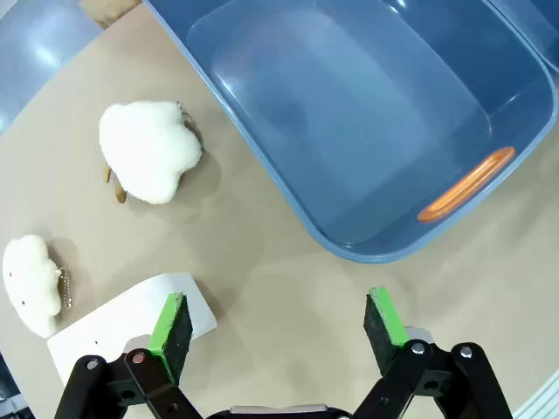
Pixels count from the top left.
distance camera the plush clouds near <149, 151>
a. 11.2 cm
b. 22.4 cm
b.
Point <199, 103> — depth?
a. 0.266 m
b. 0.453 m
a.
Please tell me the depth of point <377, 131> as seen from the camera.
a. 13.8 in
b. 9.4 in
b.
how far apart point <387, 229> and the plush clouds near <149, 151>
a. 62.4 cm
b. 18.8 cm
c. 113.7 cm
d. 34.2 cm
b.
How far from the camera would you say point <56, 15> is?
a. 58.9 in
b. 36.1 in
a.
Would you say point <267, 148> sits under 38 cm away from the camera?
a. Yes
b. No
a.
